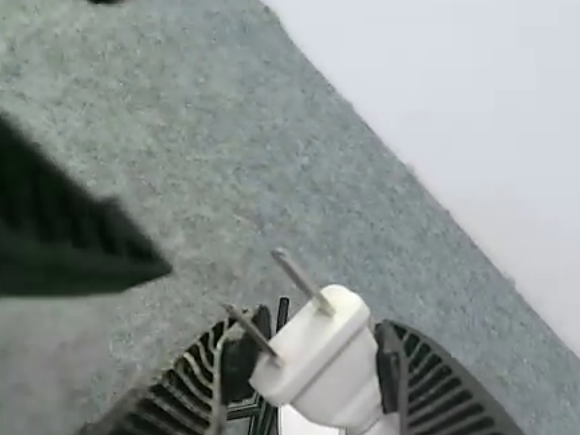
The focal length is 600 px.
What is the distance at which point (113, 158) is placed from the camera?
1.147ft

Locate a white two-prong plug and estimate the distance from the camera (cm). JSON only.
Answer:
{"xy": [324, 380], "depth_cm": 10.2}

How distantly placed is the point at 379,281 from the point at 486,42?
193mm

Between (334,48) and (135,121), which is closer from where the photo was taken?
(135,121)

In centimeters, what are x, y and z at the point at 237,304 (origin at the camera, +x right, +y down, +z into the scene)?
(-2.8, 4.7, 33.2)

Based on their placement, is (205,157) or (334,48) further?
(334,48)

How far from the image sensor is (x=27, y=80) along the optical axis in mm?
353

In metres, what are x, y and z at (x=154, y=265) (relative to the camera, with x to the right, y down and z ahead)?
(-0.016, 0.006, 0.075)

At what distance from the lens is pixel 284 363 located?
10.2 centimetres

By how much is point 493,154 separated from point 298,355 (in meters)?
0.392

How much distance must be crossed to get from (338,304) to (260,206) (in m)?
0.283

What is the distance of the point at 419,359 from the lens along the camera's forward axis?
0.103 metres

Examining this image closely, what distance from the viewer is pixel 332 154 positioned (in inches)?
18.01

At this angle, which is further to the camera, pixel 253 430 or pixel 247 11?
pixel 247 11

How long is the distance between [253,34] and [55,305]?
0.296 metres

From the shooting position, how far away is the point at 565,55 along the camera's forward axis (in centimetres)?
39.7

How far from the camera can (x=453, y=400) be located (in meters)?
0.091

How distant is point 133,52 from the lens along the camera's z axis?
1.349 ft
